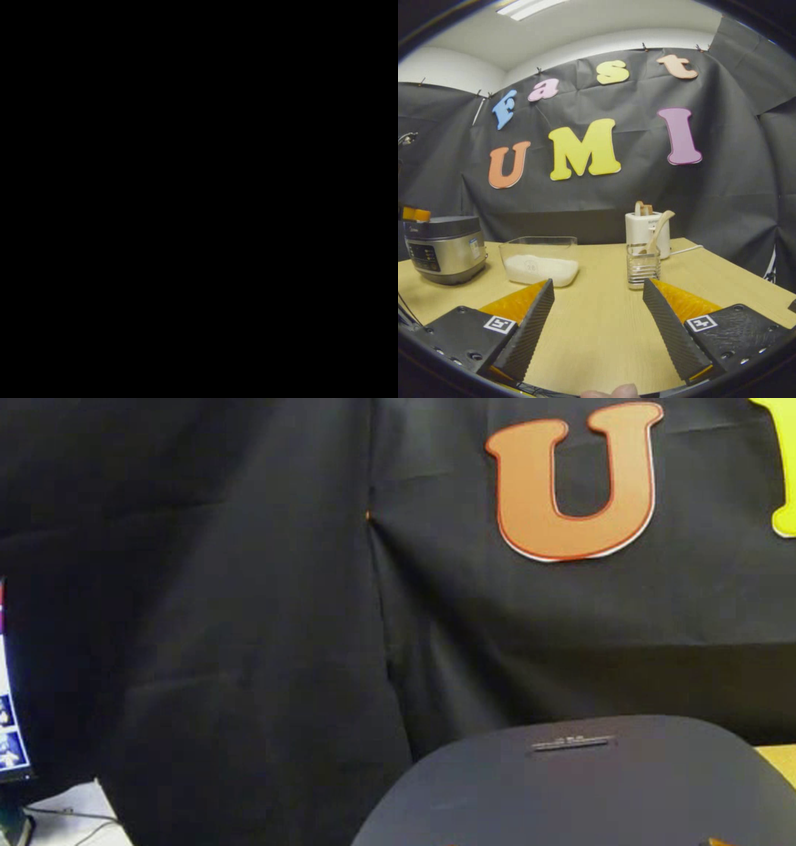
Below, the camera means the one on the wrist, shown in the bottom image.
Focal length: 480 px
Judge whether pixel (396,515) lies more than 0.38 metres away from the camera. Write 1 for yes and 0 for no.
1
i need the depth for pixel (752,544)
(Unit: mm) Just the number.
472
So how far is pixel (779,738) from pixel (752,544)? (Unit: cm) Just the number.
33.1
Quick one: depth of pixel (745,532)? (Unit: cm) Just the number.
47.8
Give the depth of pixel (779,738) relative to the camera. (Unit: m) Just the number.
0.477
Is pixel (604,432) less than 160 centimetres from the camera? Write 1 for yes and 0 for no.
1
